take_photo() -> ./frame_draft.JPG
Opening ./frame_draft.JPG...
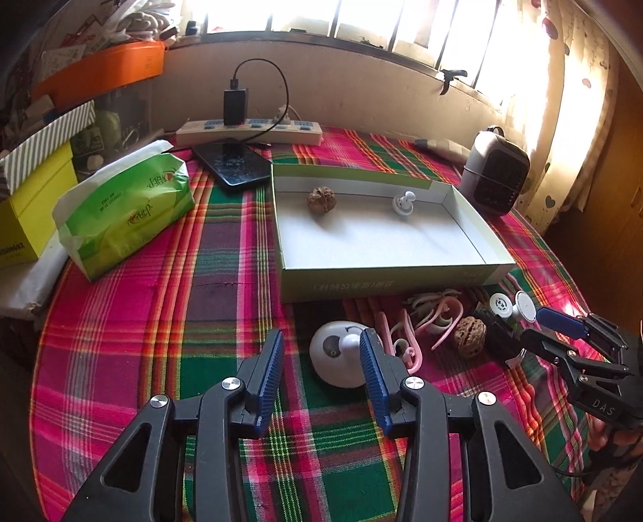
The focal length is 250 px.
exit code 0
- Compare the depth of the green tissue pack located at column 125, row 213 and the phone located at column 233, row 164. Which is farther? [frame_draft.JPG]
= phone
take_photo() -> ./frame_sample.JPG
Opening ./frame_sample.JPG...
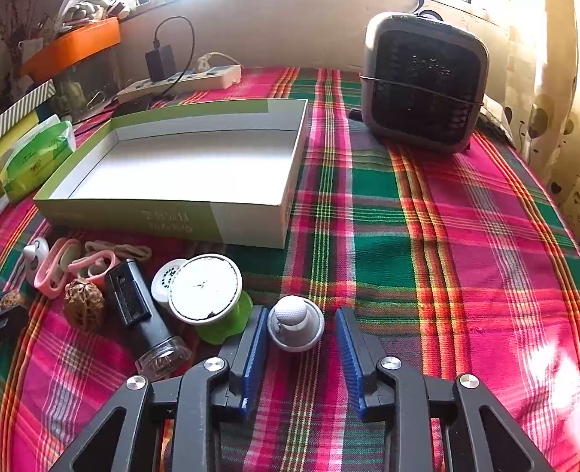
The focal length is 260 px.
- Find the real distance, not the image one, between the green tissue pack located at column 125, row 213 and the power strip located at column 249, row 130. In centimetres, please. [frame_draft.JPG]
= 26.4
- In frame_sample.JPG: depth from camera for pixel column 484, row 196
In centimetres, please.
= 18.9
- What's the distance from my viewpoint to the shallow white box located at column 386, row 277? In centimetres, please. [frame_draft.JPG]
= 16.8
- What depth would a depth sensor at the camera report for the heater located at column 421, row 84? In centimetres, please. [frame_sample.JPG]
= 18.3
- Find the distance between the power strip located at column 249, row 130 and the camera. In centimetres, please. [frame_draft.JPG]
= 34.3
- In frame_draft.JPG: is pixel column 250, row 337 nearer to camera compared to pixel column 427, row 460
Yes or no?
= No
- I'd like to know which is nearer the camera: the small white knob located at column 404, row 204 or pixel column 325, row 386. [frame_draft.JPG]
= pixel column 325, row 386
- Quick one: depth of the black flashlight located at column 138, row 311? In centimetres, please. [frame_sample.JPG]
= 10.8
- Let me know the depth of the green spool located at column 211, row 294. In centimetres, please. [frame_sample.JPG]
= 10.3
